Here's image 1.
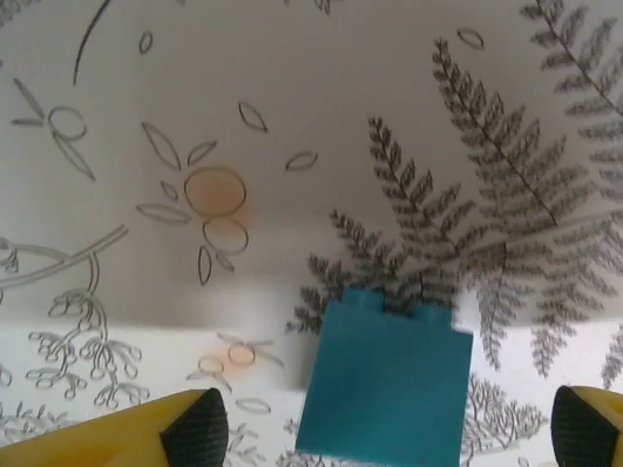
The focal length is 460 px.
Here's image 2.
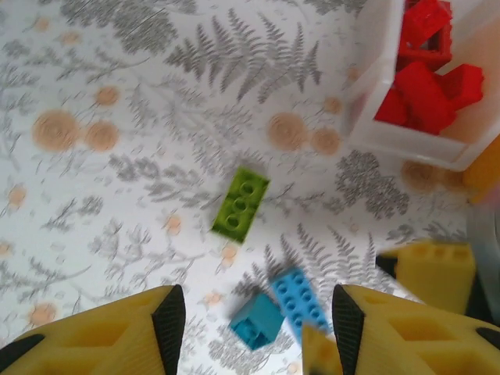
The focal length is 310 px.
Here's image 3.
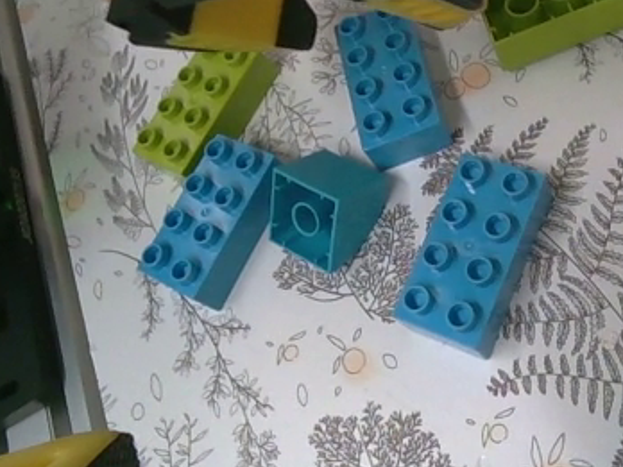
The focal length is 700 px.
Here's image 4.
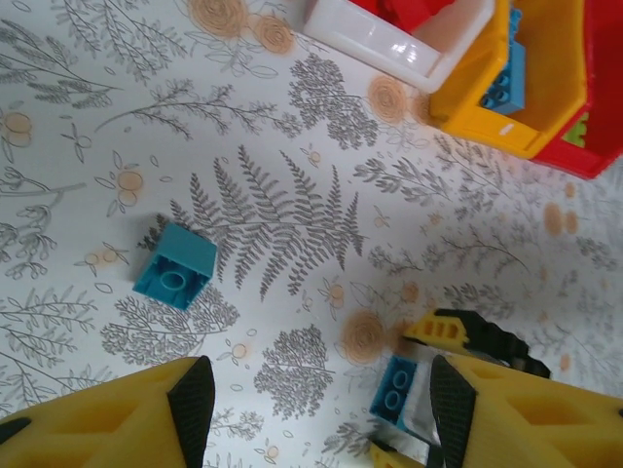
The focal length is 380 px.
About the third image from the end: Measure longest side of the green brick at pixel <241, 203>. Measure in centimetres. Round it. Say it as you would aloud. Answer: Six centimetres.
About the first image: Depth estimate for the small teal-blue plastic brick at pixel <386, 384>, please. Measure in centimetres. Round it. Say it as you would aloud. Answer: Nine centimetres.
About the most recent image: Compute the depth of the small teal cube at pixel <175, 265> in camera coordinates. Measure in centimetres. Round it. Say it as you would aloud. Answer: Twenty centimetres.
